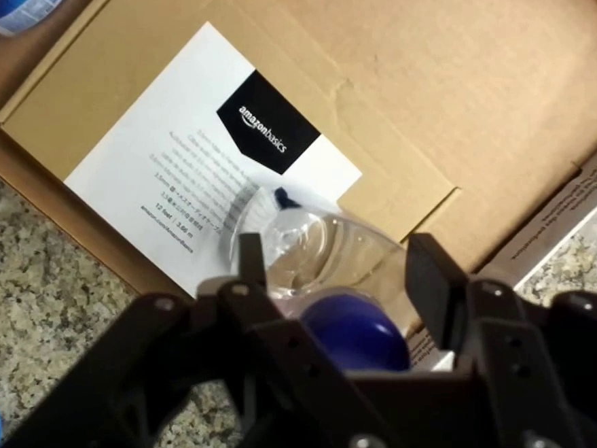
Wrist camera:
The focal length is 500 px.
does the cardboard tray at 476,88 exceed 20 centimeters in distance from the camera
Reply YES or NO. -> YES
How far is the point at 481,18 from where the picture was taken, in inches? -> About 12.7 inches.
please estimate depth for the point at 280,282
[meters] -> The depth is 0.313 meters.
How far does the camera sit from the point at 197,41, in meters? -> I'd say 0.280 meters.
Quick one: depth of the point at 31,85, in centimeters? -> 27.3 centimeters.
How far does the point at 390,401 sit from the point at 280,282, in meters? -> It's about 0.223 meters.
